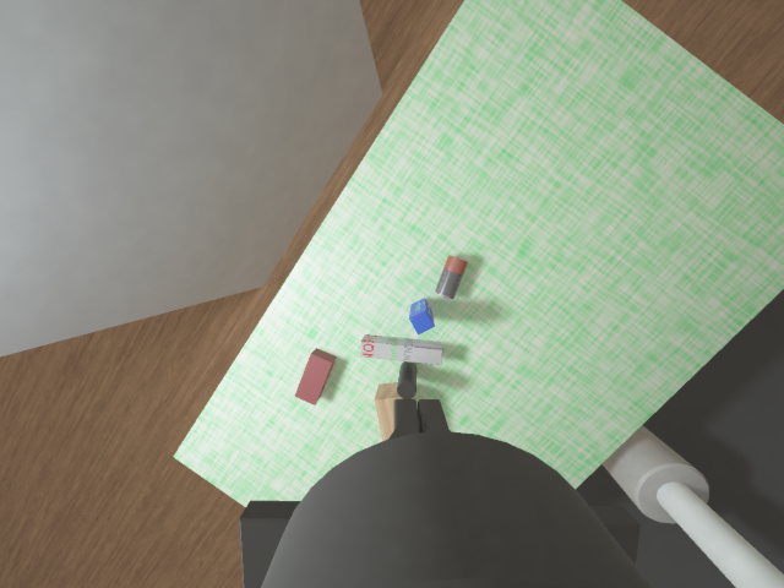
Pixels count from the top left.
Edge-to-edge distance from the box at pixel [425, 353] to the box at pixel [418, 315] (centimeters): 3
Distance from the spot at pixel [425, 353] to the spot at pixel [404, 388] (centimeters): 5
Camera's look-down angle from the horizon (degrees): 79
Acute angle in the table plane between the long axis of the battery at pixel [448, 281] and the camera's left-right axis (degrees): 71
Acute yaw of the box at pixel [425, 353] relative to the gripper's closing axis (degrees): 4
